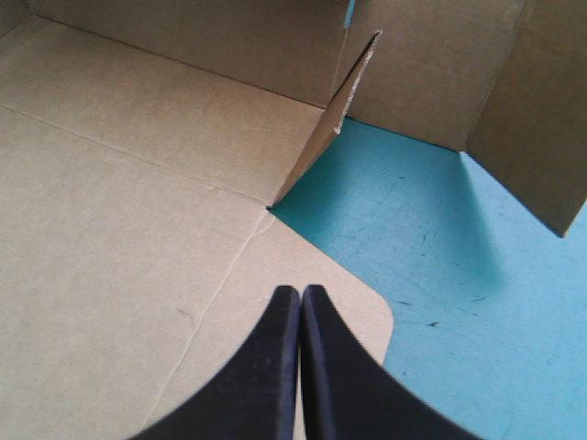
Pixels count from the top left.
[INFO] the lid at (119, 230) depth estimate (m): 0.279
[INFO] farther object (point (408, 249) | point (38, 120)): point (38, 120)
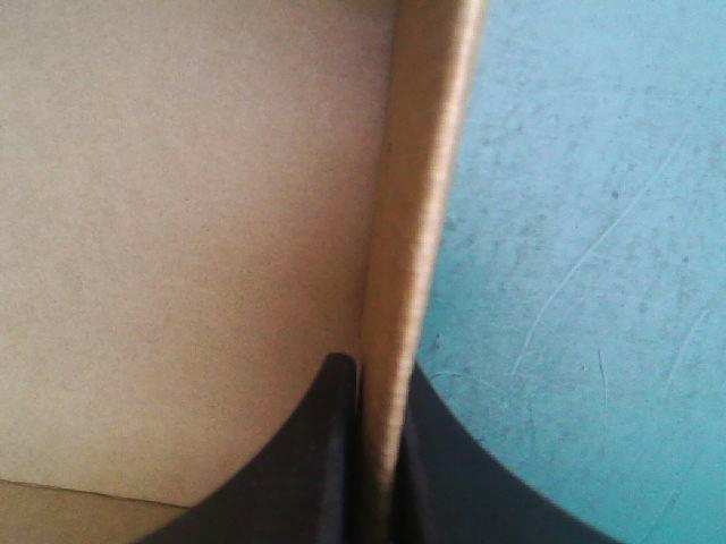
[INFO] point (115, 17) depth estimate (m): 0.155
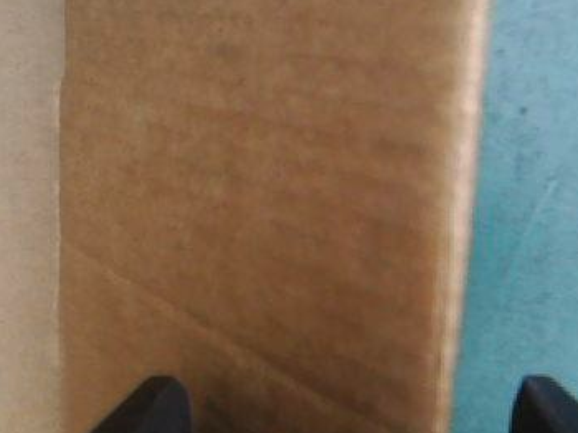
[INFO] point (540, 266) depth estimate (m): 0.190
